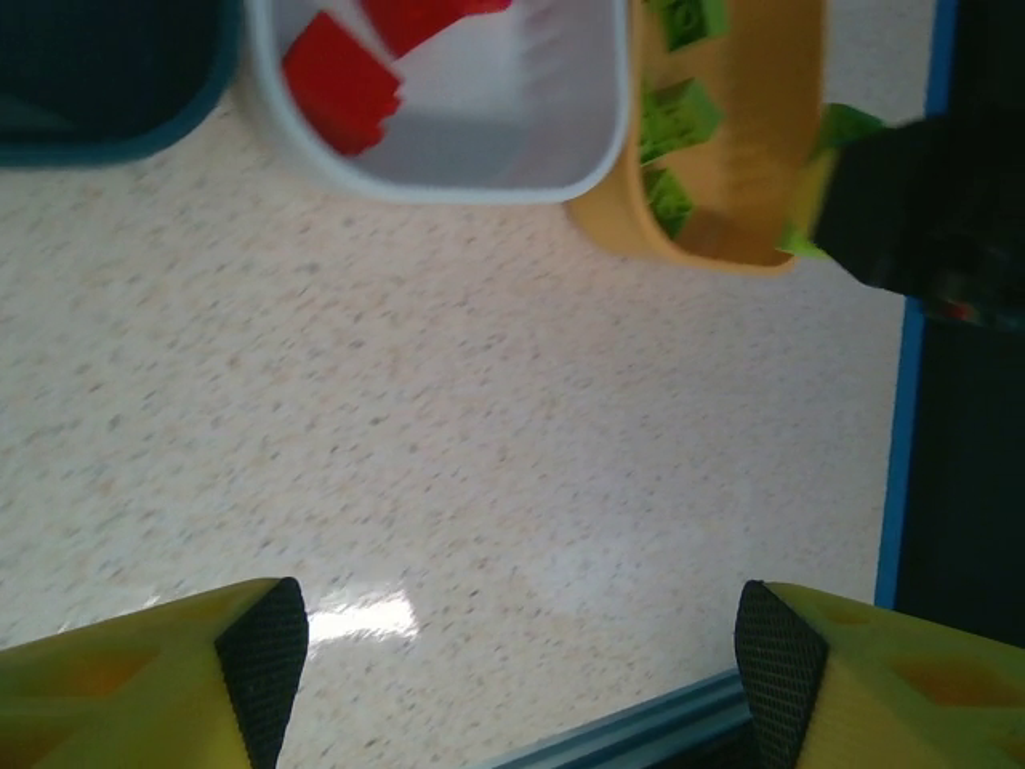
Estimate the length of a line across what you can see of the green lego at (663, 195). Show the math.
True size ≈ 3.8 cm
Endpoints: (646, 170), (683, 224)
Size in the image = √((683 - 646)² + (224 - 170)²) = 65 px
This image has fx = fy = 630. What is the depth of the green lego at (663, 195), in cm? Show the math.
Depth = focal length · true size / size in the image = 630 · 3.8 / 65 = 36.8 cm
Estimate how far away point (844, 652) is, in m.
0.07
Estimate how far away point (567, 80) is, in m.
0.30
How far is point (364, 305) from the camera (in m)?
0.28
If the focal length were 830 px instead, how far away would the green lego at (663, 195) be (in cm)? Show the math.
Depth = focal length · true size / size in the image = 830 · 3.8 / 65 = 48.5 cm
